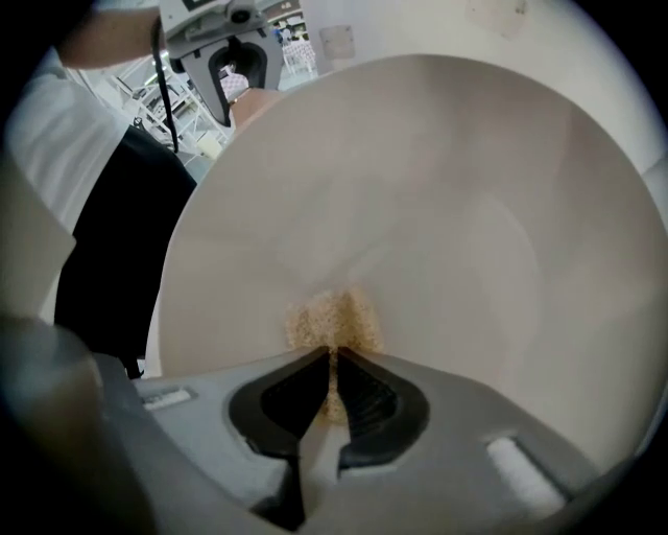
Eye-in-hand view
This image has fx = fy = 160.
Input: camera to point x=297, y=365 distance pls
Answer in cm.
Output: 7.5 cm.
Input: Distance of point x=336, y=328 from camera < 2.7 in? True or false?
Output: False.
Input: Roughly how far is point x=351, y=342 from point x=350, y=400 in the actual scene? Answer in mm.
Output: 42 mm.
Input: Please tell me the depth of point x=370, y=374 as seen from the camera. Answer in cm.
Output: 6.7 cm.
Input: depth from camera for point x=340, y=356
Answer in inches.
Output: 3.7 in.
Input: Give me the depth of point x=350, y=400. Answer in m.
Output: 0.084 m.
